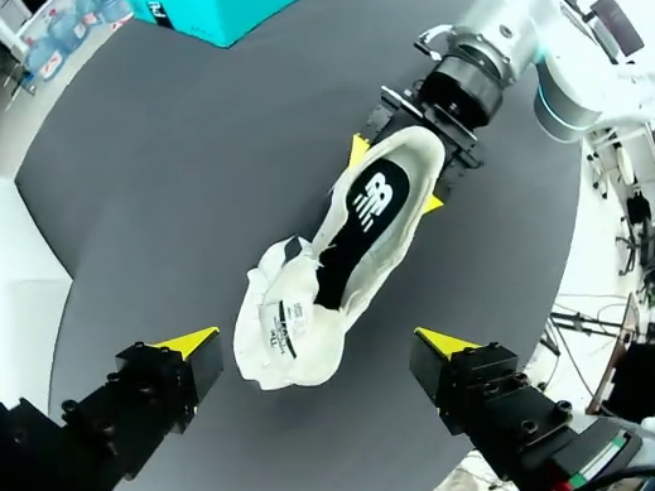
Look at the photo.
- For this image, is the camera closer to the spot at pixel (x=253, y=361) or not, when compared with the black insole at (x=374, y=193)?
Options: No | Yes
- Yes
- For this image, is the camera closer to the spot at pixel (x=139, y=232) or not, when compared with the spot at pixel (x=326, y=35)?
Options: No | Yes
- Yes
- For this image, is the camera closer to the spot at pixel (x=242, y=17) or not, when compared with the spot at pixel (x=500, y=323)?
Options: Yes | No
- Yes
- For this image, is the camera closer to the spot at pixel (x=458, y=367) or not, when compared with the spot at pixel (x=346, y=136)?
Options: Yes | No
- Yes
